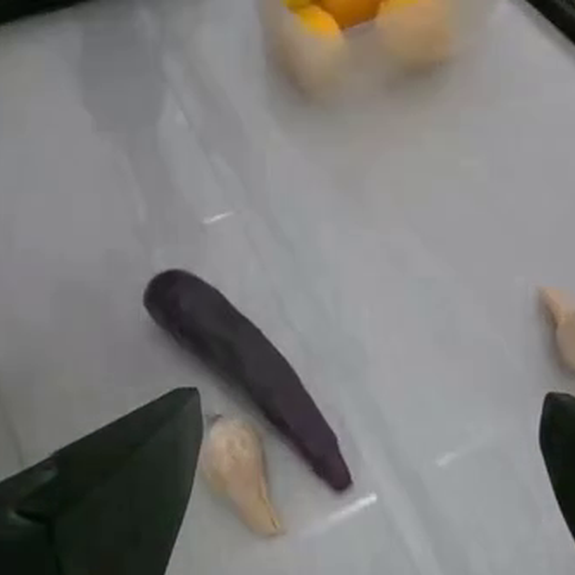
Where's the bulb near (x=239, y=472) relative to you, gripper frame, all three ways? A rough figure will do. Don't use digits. left fifty-three millimetres; down one hundred eighteen millimetres; forward one hundred forty-one millimetres
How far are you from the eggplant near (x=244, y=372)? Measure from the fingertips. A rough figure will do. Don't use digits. two hundred nine millimetres
